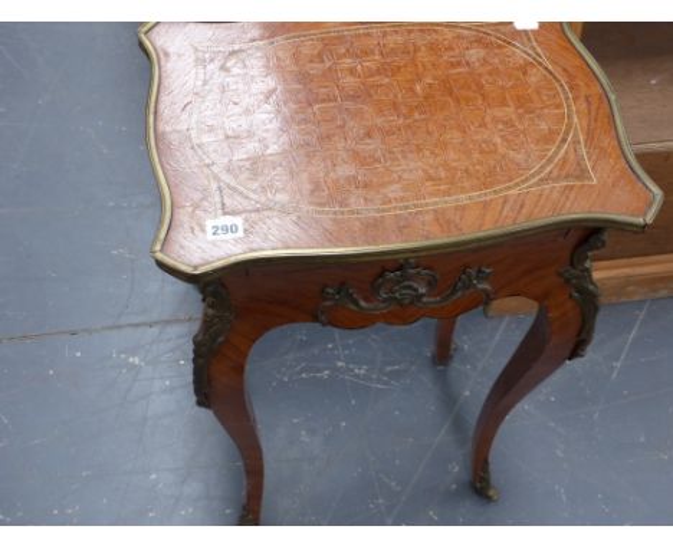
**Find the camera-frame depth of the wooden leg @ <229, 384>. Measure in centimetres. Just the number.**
123.6

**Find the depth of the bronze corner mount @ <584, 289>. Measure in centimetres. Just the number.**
120.9

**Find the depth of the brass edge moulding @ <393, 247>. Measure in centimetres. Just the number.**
110.0

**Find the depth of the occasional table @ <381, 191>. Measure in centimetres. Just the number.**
113.8

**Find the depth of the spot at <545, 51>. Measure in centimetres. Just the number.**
125.9

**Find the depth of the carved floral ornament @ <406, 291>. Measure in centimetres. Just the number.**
115.6

